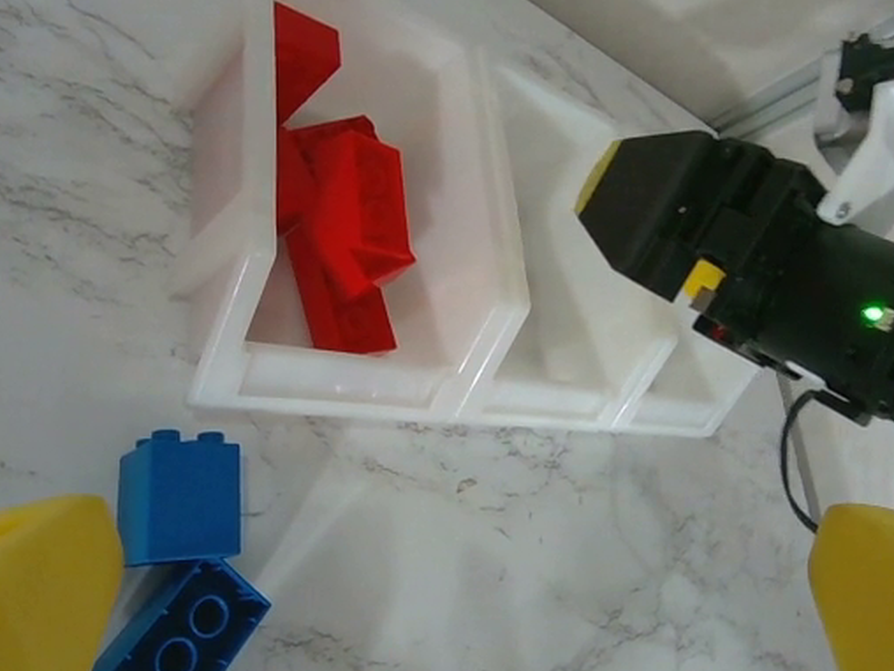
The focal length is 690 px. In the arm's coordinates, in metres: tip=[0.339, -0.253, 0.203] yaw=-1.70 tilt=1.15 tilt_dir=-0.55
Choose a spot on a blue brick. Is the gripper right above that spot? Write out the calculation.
Blue brick: at (180, 645)
Going straight down, the gripper lands at: (65, 603)
Offset right in the image: about 0.033 m
Offset up in the image: about -0.011 m
Image right, in the arm's axes = (cos(yaw), sin(yaw)) = (cos(-1.70), sin(-1.70)) = (-0.129, -0.992)
Image up, in the arm's axes = (-sin(yaw), cos(yaw)) = (0.992, -0.129)
Move = offset right * image right + offset up * image up = 0.033 * (-0.129, -0.992) + (-0.011) * (0.992, -0.129) = (-0.015, -0.031) m
Target = tip + move = (0.339, -0.253) + (-0.015, -0.031) = (0.324, -0.284) m
Distance to move = sqrt((-0.015)^2 + (-0.031)^2) = 0.034 m
Lined up (within 0.02 m)? 0.034 >= 0.02, so no
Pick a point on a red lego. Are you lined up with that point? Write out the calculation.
Red lego: at (308, 55)
Going straight down, the gripper lands at: (65, 603)
Offset right in the image: about 0.021 m
Offset up in the image: about 0.208 m
Image right, in the arm's axes = (cos(yaw), sin(yaw)) = (cos(-1.70), sin(-1.70)) = (-0.129, -0.992)
Image up, in the arm's axes = (-sin(yaw), cos(yaw)) = (0.992, -0.129)
Move = offset right * image right + offset up * image up = 0.021 * (-0.129, -0.992) + 0.208 * (0.992, -0.129) = (0.204, -0.048) m
Target = tip + move = (0.339, -0.253) + (0.204, -0.048) = (0.543, -0.301) m
Distance to move = sqrt(0.204^2 + (-0.048)^2) = 0.210 m
Lined up (within 0.02 m)? 0.210 >= 0.02, so no
